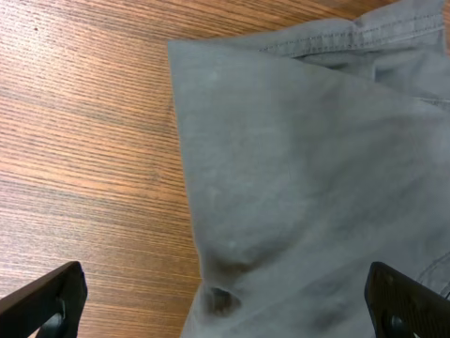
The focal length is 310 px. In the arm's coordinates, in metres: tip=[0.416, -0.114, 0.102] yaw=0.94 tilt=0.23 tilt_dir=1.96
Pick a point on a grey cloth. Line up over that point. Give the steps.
Grey cloth: pixel (353, 145)
Spot straight below the gripper: (206, 177)
Error right in the image: about 0.102 m
Error up in the image: about 0.021 m
Image right, in the arm's axes = (cos(yaw), sin(yaw)) = (cos(0.94), sin(0.94)) = (0.590, 0.808)
Image up, in the arm's axes = (-sin(yaw), cos(yaw)) = (-0.808, 0.590)
Move = error right * image right + error up * image up = 0.102 * (0.590, 0.808) + 0.021 * (-0.808, 0.590) = (0.043, 0.095) m
New position = tip + move = (0.416, -0.114) + (0.043, 0.095) = (0.459, -0.019) m
Length of the move = sqrt(0.043^2 + 0.095^2) = 0.104 m
Already lined up (within 0.02 m)? 0.104 >= 0.02, so no
